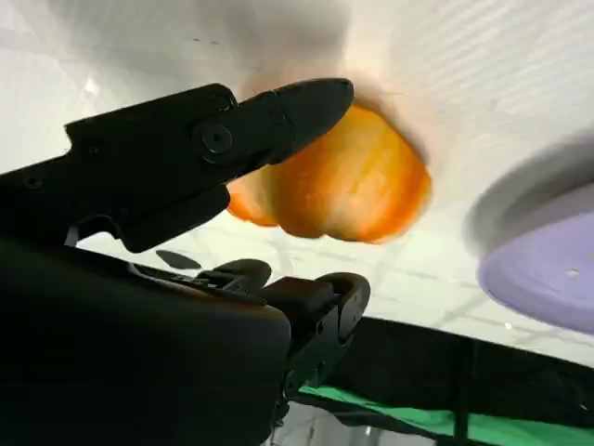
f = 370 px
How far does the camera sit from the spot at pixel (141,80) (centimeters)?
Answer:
Approx. 16.2 cm
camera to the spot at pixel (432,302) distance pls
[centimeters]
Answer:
Approx. 33.6 cm
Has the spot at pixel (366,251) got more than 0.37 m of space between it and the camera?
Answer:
No
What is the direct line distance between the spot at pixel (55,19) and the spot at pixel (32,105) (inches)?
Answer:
Approx. 3.1 in
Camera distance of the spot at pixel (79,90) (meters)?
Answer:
Approx. 0.179 m
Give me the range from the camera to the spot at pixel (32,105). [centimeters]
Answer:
Approx. 20.2 cm
